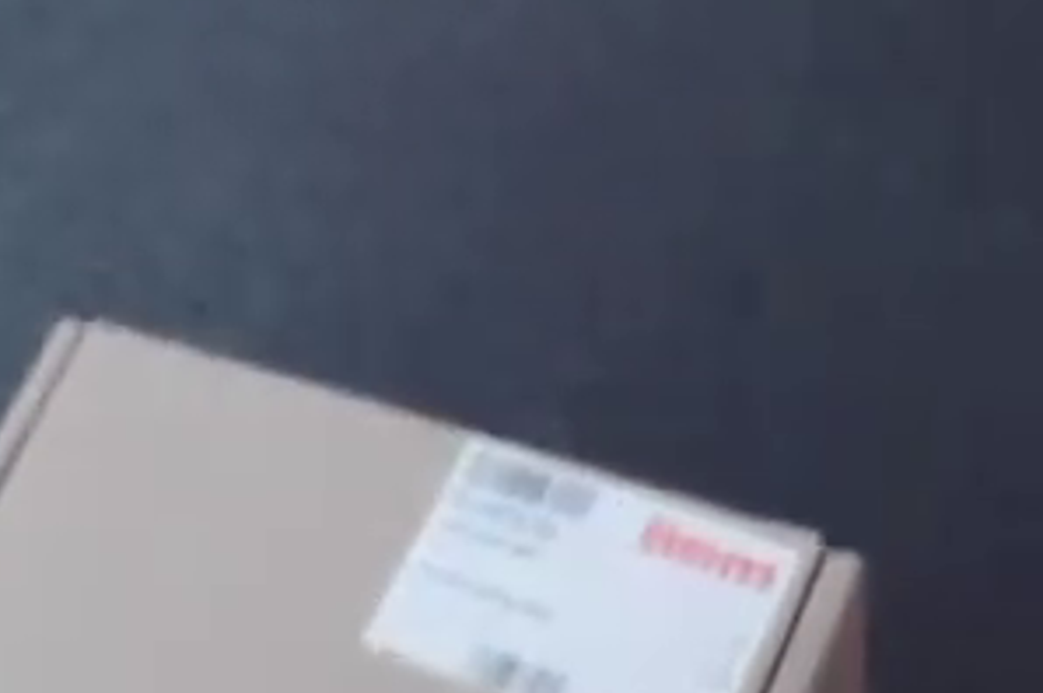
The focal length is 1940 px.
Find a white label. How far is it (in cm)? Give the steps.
Location: (586, 596)
Opposite edges: (418, 536), (756, 660)
Size in the image = √((756 - 418)² + (660 - 536)²) = 360 px
Actual size ≈ 6.6 cm
Distance = focal length × actual size / size in the image = 1940 × 6.6 / 360 = 35.6 cm
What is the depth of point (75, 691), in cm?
35.1
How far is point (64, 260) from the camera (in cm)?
52.3
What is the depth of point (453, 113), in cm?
52.4
